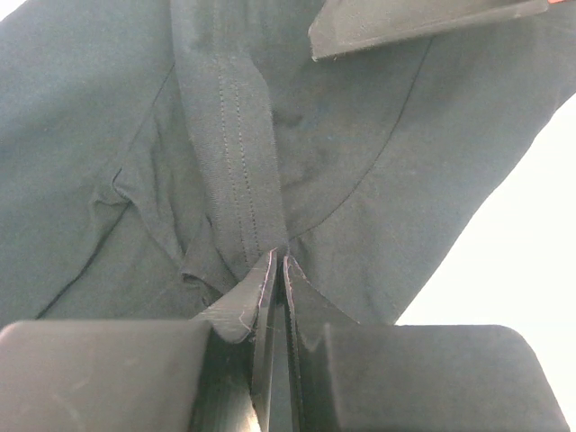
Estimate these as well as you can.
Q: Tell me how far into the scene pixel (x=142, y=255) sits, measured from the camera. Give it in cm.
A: approx. 18cm
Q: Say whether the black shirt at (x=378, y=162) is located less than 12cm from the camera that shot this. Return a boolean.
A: false
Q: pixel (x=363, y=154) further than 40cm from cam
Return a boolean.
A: false
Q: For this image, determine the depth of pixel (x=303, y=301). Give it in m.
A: approx. 0.09m
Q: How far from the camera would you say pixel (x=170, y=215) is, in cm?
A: approx. 17cm
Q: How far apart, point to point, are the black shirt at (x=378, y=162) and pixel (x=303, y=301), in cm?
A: approx. 11cm
